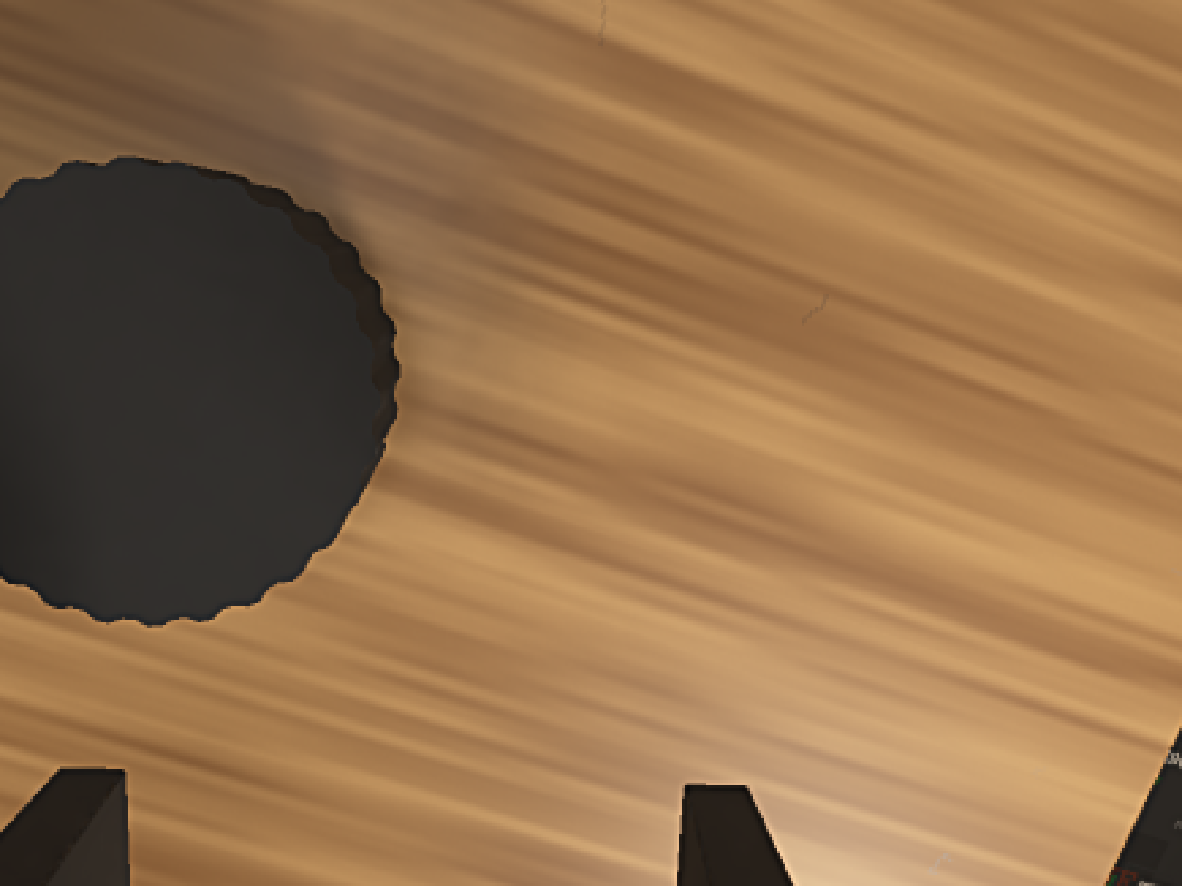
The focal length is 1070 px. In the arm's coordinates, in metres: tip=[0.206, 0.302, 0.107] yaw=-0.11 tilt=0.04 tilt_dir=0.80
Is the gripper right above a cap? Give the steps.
Cap: at (148, 387)
Going straight down, the gripper lands at: (435, 671)
Gap right in the picture: about -0.033 m
Gap up in the picture: about 0.047 m
Picture right, in the arm's axes = (cos(yaw), sin(yaw)) = (cos(-0.11), sin(-0.11)) = (0.994, -0.110)
Picture up, in the arm's axes = (-sin(yaw), cos(yaw)) = (0.110, 0.994)
Move = gap right * picture right + gap up * picture up = -0.033 * (0.994, -0.110) + 0.047 * (0.110, 0.994) = (-0.028, 0.050) m
New position = tip + move = (0.206, 0.302) + (-0.028, 0.050) = (0.178, 0.352) m
Length of the move = sqrt((-0.028)^2 + 0.050^2) = 0.057 m
Lined up (within 0.02 m)? 0.057 >= 0.02, so no
